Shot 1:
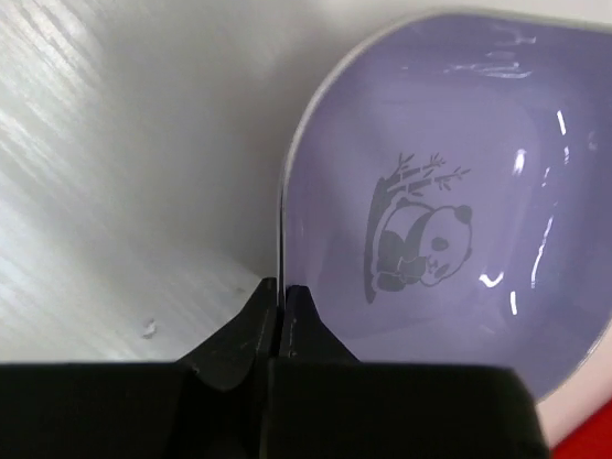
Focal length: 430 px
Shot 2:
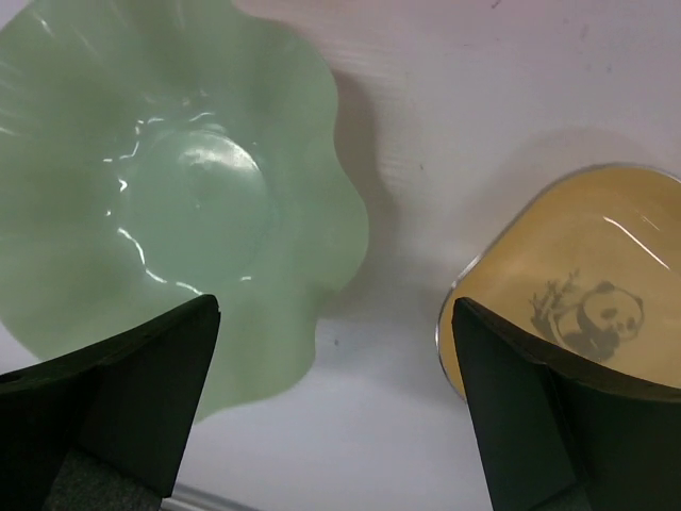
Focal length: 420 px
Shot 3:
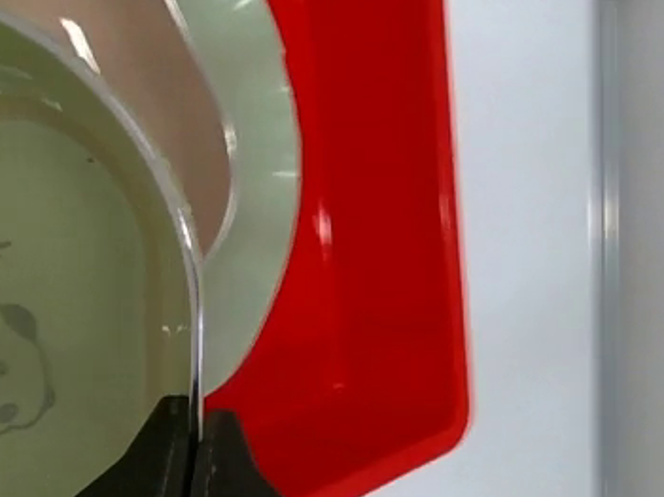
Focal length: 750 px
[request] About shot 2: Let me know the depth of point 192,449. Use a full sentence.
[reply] The depth of point 192,449 is 292 mm.
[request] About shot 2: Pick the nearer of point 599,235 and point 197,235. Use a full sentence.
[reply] When point 599,235 and point 197,235 are compared by distance to the camera, the closer is point 599,235.
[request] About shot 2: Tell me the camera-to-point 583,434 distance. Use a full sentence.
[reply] Point 583,434 sits 66 mm from the camera.
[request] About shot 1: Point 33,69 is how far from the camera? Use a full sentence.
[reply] From where the picture was taken, point 33,69 is about 111 mm away.
